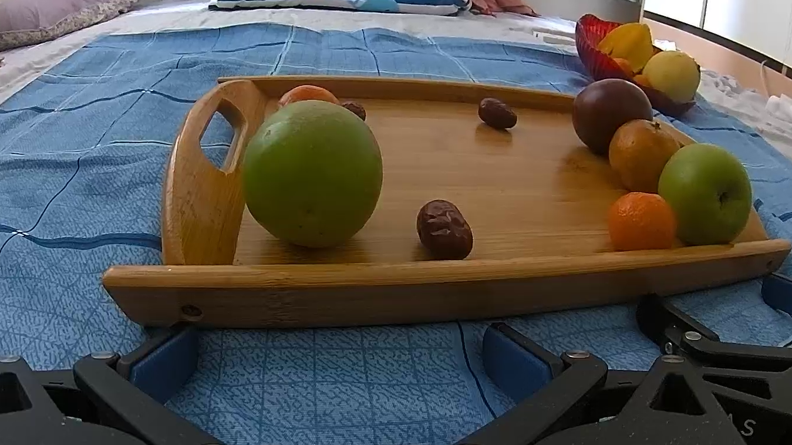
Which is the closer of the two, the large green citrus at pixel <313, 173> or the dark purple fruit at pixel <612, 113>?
large green citrus
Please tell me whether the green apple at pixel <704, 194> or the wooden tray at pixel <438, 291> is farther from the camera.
green apple
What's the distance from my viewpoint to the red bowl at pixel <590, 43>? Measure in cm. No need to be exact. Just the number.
54
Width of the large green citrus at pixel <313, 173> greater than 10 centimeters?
No
